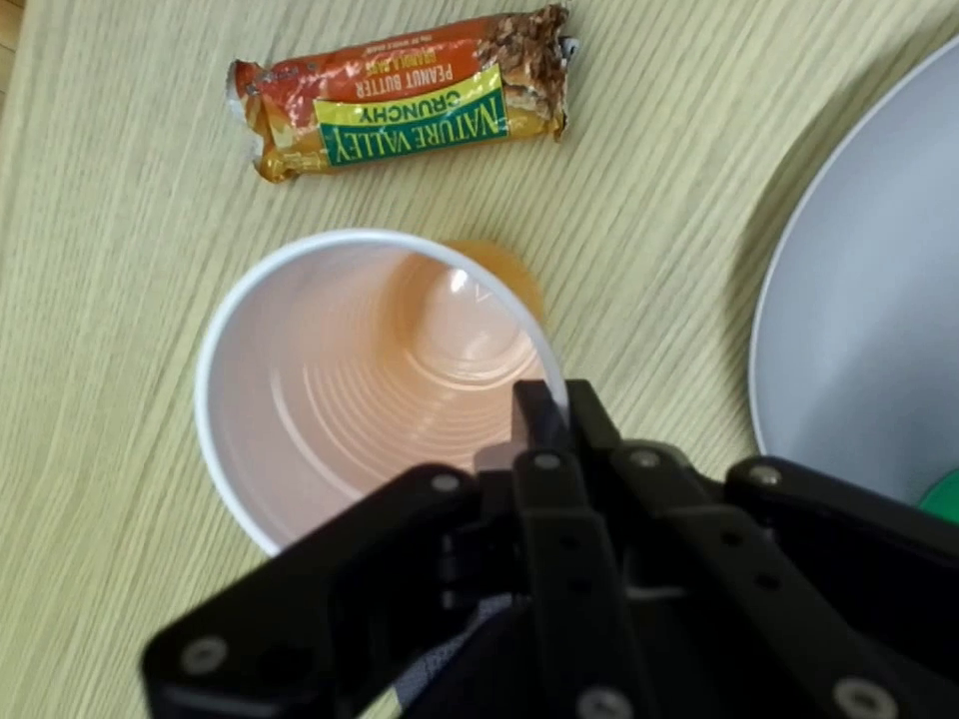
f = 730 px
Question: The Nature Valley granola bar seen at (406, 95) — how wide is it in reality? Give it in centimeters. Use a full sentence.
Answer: The estimated width of the Nature Valley granola bar seen at (406, 95) is 4.1cm.

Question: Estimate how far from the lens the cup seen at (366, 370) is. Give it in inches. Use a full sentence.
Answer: In this image, the depth of the cup seen at (366, 370) is roughly 9.6in.

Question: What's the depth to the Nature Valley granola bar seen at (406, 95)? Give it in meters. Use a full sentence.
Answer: From the lens, the Nature Valley granola bar seen at (406, 95) is about 0.261m away.

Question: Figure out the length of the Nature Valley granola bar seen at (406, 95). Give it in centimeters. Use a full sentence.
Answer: The actual length of the Nature Valley granola bar seen at (406, 95) is close to 11.8cm.

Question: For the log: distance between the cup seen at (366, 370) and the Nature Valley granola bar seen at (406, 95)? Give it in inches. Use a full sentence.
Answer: The direct distance between the cup seen at (366, 370) and the Nature Valley granola bar seen at (406, 95) works out to 3.9in.

